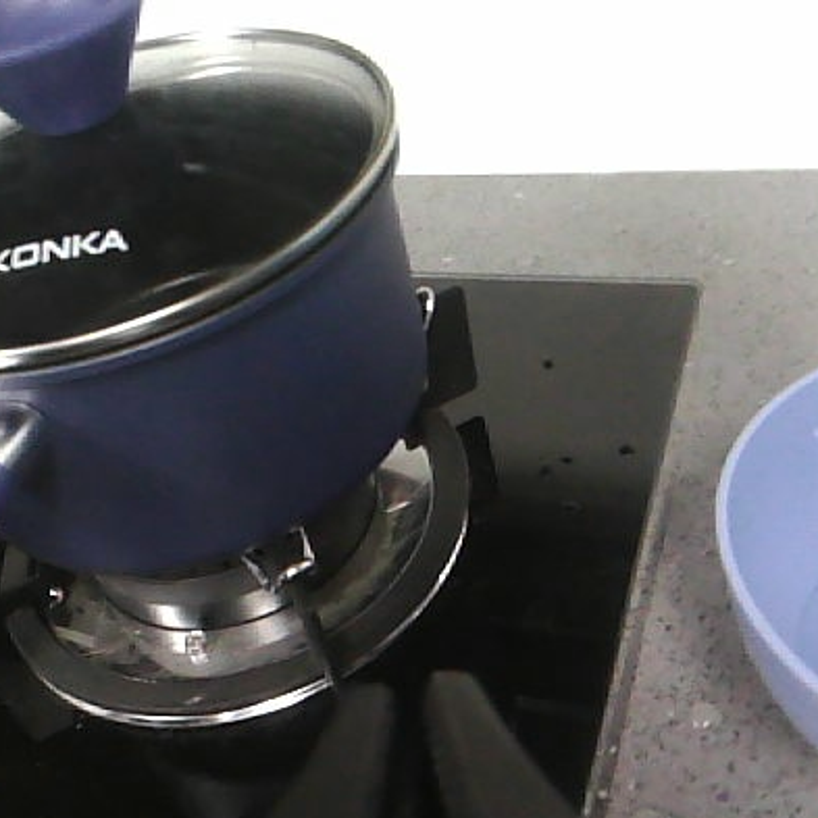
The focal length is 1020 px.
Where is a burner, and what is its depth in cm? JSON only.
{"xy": [232, 640], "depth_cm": 33.8}
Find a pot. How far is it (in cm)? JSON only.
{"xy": [144, 321], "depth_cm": 22.7}
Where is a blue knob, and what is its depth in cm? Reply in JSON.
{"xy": [46, 61], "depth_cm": 24.3}
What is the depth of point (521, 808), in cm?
8.4
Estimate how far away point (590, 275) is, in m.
0.471
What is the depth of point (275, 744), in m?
0.316
